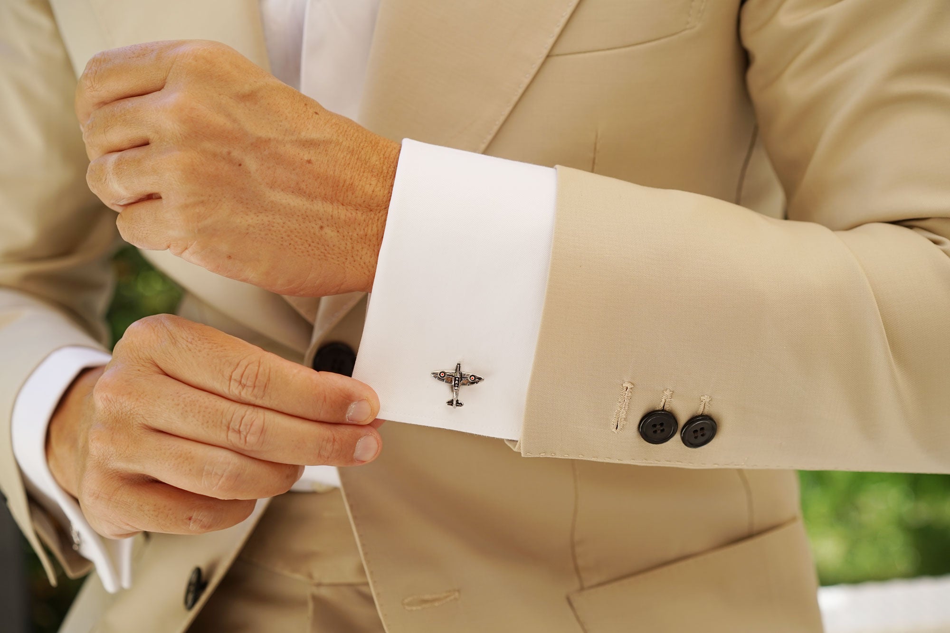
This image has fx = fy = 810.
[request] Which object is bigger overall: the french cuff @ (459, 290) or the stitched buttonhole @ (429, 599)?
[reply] The french cuff
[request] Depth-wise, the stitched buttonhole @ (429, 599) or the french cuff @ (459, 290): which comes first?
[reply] The french cuff
